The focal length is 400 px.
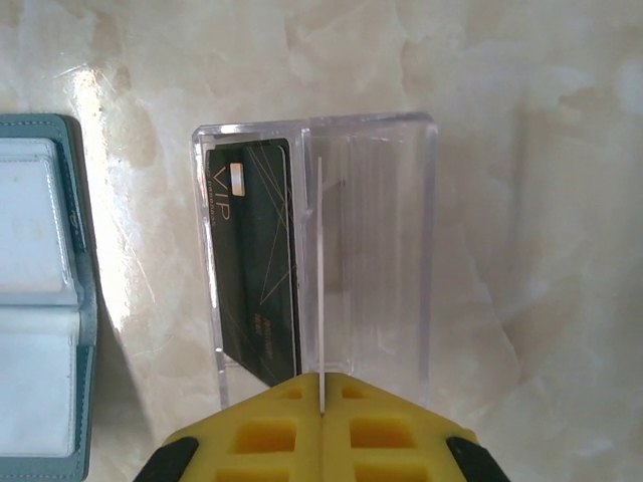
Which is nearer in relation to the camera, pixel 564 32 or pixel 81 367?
pixel 564 32

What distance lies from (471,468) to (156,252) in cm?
15.2

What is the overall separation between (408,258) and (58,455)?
17.6cm

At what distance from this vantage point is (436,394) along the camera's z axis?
0.18 meters

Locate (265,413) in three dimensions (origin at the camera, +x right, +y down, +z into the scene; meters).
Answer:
(-0.010, 0.030, 0.071)

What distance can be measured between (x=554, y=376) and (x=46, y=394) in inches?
8.88

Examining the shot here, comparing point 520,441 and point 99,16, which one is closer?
point 99,16

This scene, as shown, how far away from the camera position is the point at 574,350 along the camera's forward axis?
176 mm

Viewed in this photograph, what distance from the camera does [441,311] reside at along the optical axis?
173 millimetres

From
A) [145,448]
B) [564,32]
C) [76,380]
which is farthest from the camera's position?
[145,448]

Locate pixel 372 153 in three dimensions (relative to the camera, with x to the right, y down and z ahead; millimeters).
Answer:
(20, -37, 158)

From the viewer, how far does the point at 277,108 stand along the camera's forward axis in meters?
0.16

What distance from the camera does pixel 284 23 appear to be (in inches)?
5.88

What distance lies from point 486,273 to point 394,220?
0.05 metres

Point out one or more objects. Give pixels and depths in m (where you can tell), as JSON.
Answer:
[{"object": "clear box", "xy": [427, 252]}, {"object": "thin card", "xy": [319, 282]}, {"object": "black card", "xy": [252, 261], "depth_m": 0.132}]

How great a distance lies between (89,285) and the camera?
0.17 meters

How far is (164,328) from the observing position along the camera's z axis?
18.0 centimetres

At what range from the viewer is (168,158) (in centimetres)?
16.3
